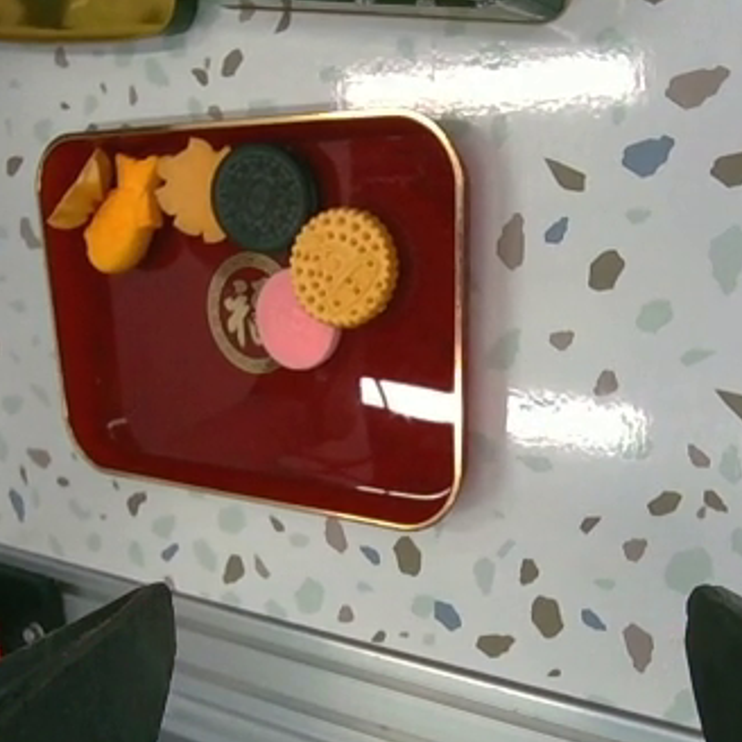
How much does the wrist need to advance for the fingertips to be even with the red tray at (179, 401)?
24.6 cm ahead.

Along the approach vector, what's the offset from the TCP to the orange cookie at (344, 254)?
Close to 22.7 cm.

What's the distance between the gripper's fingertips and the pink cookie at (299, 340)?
Approximately 26.7 cm.

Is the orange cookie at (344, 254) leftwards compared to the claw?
yes

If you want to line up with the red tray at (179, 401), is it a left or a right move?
Left, judging by the image.

